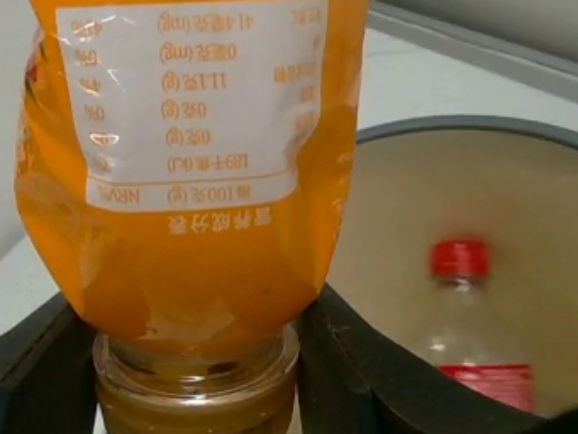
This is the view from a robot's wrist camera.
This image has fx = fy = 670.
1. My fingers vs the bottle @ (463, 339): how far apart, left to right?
Right by 0.121 metres
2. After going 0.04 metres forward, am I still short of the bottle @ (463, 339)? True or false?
True
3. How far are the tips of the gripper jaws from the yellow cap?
0.042 metres
